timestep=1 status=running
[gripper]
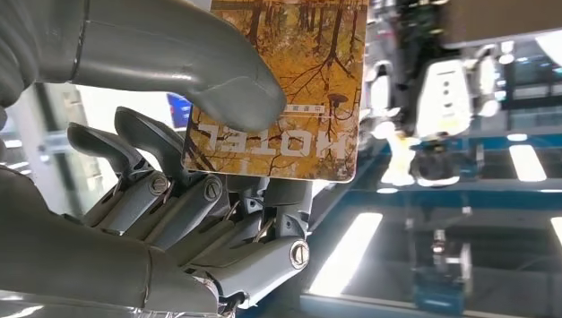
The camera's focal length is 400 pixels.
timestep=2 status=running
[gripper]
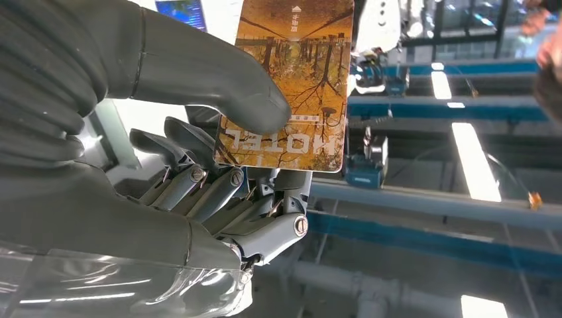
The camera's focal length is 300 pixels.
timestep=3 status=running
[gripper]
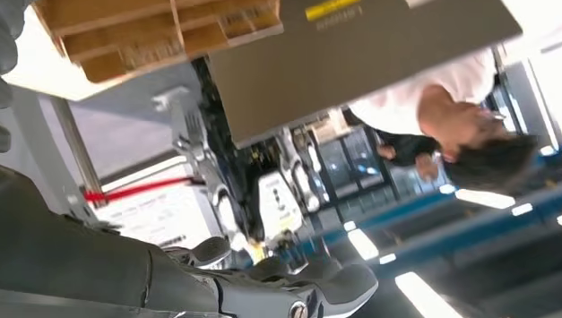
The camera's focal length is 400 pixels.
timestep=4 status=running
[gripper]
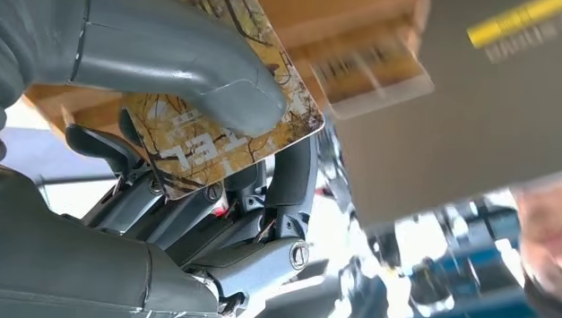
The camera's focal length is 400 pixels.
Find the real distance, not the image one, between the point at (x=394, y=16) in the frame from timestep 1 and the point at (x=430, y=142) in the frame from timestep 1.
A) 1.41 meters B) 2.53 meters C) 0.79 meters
C

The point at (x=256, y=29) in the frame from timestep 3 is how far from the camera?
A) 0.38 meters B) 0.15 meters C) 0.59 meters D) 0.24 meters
A

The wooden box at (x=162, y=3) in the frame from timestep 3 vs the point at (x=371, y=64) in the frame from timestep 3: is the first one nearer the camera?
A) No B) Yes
B

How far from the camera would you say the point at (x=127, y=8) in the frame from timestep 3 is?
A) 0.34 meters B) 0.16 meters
A

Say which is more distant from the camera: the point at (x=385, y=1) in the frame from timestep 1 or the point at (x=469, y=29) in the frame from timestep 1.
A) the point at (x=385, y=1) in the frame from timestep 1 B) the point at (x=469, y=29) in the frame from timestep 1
A

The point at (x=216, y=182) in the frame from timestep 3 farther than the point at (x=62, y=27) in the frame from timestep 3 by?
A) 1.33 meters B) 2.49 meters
B

